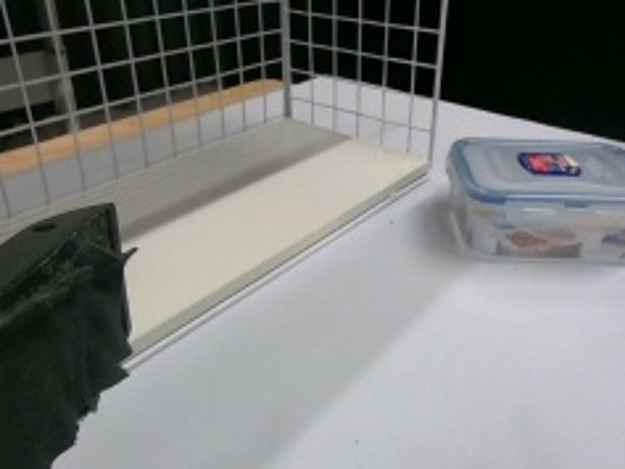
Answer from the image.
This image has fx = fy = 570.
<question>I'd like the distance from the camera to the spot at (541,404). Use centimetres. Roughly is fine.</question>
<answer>It's 25 cm away.</answer>
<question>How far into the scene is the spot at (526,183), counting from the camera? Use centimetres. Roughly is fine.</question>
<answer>Around 34 cm.</answer>
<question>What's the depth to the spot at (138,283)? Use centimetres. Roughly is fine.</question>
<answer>Depth: 31 cm.</answer>
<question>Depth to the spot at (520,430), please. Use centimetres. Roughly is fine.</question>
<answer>Estimated at 24 cm.</answer>
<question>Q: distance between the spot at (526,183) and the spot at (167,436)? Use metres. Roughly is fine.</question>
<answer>I'd say 0.24 m.</answer>
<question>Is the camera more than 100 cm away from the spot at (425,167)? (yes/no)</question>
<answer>No.</answer>
